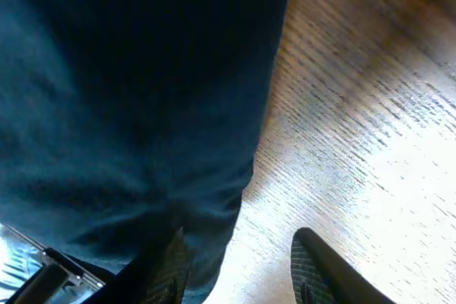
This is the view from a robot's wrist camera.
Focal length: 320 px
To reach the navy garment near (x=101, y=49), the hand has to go left.
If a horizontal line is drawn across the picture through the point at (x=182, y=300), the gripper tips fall above it.
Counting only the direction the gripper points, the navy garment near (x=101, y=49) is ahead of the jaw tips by 0.02 m.
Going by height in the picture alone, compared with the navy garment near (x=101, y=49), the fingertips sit lower.
